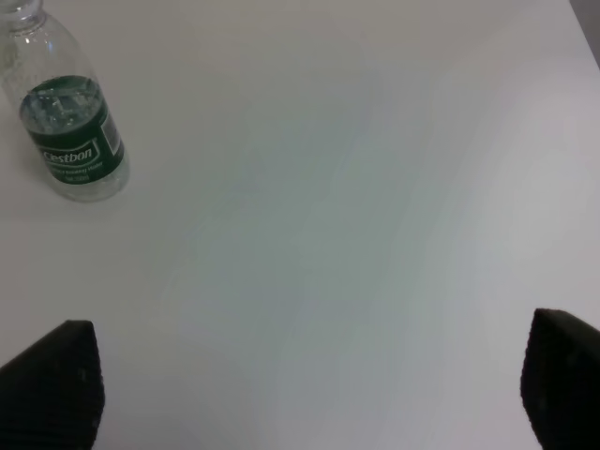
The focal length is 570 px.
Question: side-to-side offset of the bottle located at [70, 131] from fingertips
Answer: 13.9 centimeters to the left

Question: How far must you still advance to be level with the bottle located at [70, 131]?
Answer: 26.0 centimeters

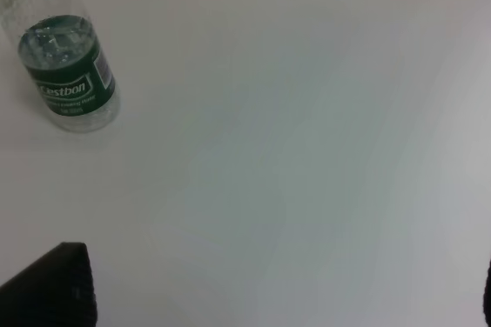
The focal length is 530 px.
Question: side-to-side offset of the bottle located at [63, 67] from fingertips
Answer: 14.0 centimeters to the left

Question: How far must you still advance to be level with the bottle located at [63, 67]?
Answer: 26.0 centimeters

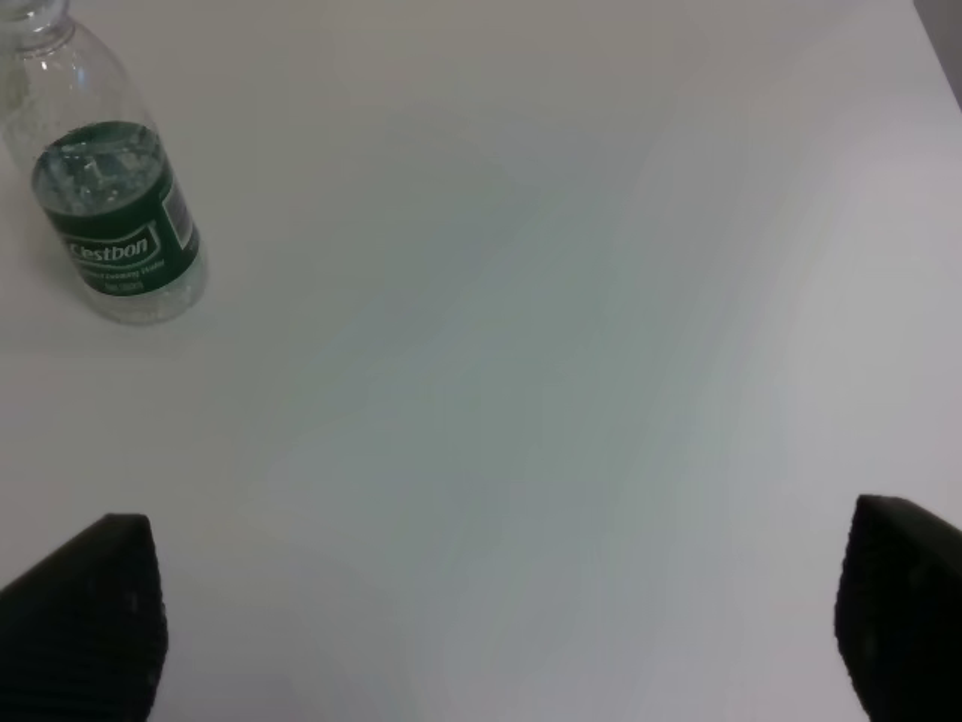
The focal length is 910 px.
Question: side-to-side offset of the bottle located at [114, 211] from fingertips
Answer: 13.9 centimeters to the left

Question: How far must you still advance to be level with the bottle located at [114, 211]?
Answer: 26.0 centimeters

